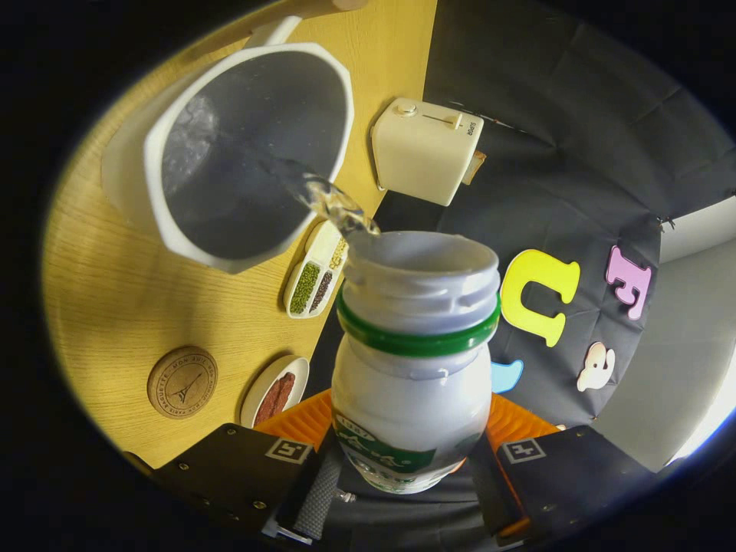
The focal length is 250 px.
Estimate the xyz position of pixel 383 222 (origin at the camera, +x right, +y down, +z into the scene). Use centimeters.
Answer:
(4.4, -18.4, 73.9)

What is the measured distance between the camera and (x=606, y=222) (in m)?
0.702

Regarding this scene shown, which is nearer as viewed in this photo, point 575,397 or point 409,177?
point 409,177

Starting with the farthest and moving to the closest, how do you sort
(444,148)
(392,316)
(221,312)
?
1. (444,148)
2. (221,312)
3. (392,316)

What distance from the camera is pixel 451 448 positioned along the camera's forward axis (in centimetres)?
6.7

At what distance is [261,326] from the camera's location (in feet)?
0.978

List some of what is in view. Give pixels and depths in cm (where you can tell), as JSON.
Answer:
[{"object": "round cork coaster", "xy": [182, 381]}, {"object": "wooden table", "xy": [114, 299]}, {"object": "white plastic bottle", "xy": [412, 369], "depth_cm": 6.3}, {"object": "white octagonal cup", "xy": [235, 154]}, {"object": "cream toaster", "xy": [423, 149], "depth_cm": 33.9}]

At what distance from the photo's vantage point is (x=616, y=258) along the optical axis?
2.209 ft

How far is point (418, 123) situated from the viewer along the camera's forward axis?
0.320 m

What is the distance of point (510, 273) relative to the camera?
0.701 meters

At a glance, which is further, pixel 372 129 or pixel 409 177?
pixel 409 177

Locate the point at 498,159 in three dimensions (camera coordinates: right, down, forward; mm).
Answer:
(475, -528, 770)

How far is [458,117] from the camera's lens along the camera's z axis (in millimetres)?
309

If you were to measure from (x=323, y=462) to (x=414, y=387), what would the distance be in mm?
51

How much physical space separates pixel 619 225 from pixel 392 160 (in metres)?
1.143

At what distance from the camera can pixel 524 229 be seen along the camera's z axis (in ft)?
2.361

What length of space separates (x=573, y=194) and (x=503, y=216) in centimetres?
42.1

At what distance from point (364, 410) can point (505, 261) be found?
0.775m
